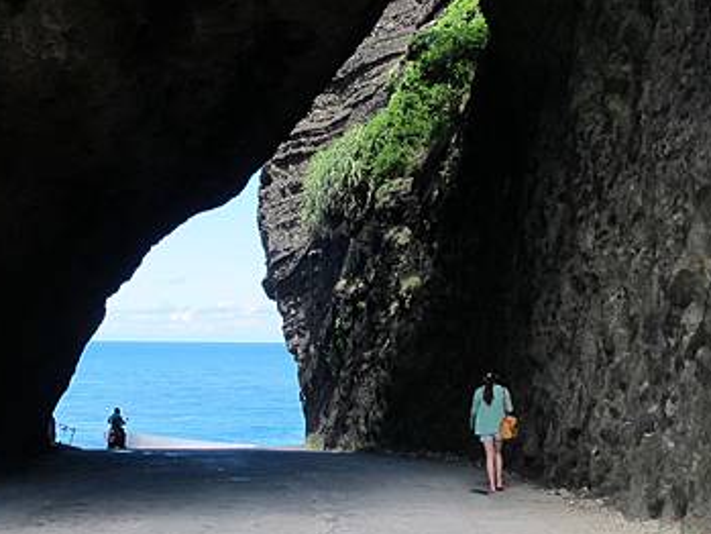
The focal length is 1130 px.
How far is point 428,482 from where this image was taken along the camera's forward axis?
1357 cm

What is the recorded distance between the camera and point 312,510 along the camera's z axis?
10929 mm

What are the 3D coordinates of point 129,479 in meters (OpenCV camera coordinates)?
(-2.84, 2.67, 14.04)

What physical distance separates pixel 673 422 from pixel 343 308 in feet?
48.5

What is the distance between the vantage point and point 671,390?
10162mm

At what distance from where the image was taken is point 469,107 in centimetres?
1863

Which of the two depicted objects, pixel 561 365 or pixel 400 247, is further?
pixel 400 247

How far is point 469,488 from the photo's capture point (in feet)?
42.4

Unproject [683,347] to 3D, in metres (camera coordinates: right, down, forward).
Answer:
(2.84, 0.70, 10.00)

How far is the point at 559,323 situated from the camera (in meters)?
13.4

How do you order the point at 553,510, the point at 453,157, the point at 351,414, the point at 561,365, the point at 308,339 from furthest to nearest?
the point at 308,339 > the point at 351,414 > the point at 453,157 > the point at 561,365 > the point at 553,510

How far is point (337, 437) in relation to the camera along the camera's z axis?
2575 cm

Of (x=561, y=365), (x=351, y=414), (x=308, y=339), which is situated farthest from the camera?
(x=308, y=339)

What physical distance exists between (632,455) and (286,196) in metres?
25.4

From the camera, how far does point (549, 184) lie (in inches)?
562

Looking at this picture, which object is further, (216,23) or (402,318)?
(402,318)

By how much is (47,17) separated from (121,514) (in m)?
5.37

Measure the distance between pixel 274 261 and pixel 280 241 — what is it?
835mm

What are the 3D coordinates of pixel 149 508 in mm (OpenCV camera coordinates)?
(-2039, 2394, 11094)

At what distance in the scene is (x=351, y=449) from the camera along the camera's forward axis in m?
24.0

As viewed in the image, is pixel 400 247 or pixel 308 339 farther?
pixel 308 339

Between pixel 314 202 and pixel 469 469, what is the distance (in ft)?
48.1

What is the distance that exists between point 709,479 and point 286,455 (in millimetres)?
11475
